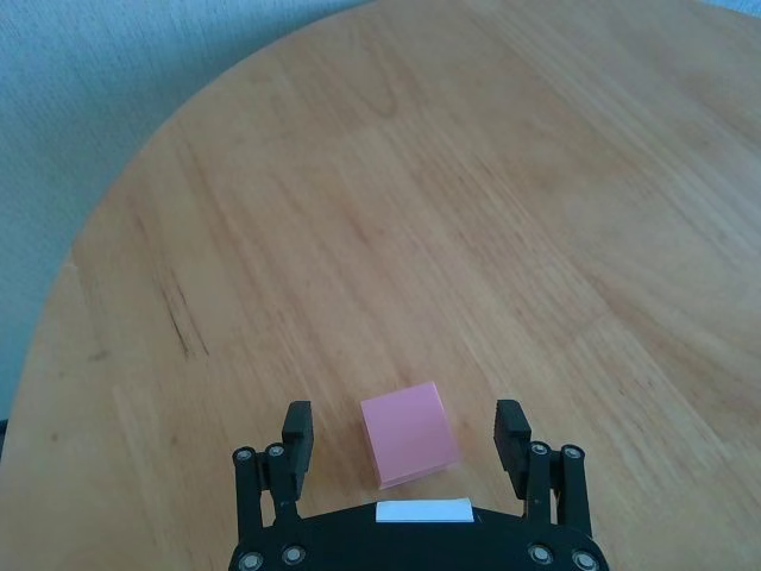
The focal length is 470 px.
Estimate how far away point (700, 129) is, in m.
0.293
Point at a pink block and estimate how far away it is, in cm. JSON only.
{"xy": [413, 443], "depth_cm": 17.0}
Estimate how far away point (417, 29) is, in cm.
33.2
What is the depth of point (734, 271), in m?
0.244
